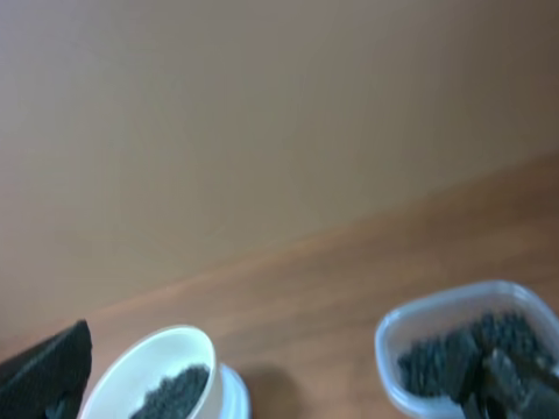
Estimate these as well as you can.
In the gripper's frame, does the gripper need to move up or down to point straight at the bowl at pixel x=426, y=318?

Down.

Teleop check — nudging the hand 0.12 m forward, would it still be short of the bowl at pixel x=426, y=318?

Yes.

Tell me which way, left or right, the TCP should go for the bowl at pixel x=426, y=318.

Right.

